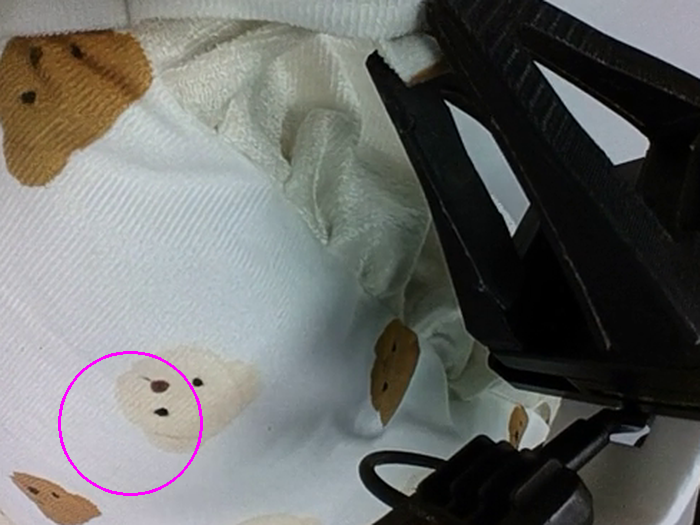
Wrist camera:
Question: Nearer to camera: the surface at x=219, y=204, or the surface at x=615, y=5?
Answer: The surface at x=219, y=204

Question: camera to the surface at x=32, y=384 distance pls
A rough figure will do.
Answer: 110 millimeters

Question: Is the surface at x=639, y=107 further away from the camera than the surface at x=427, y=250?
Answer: Nope

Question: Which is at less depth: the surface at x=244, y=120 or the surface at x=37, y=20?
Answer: The surface at x=37, y=20

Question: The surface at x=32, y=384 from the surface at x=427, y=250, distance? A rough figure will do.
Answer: 135 millimeters

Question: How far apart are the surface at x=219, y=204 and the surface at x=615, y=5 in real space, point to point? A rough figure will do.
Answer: 255 millimeters

